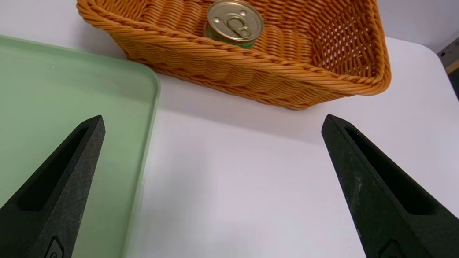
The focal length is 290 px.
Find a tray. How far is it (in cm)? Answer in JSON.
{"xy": [2, 92], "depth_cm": 28.8}
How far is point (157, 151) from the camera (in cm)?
28.5
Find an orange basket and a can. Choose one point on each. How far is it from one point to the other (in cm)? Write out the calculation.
Orange basket: pixel (315, 43), depth: about 37.3 cm
Can: pixel (235, 21), depth: about 32.6 cm
Difference across the image: about 11.4 cm
Depth difference = 37.3 - 32.6 = 4.7 cm
Straight-line distance = sqrt(difference across the image^2 + depth difference^2) = sqrt(11.4^2 + 4.7^2) = 12.3 cm
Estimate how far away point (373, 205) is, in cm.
8.3
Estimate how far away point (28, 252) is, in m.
0.06
